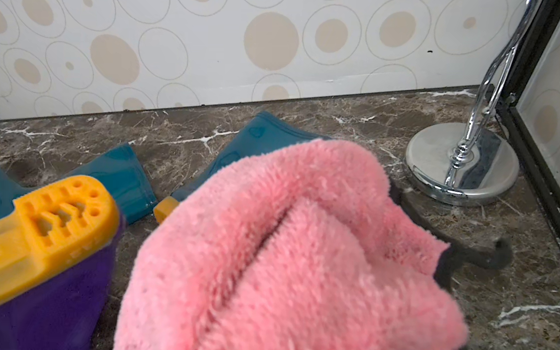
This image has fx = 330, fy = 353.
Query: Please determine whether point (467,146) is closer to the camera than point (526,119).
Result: yes
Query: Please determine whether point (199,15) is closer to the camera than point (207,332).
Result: no
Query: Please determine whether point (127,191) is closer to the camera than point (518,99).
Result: yes
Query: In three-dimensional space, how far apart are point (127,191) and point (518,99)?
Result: about 72.0 cm
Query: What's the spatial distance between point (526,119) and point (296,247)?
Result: about 74.3 cm
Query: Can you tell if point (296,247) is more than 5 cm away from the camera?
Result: yes
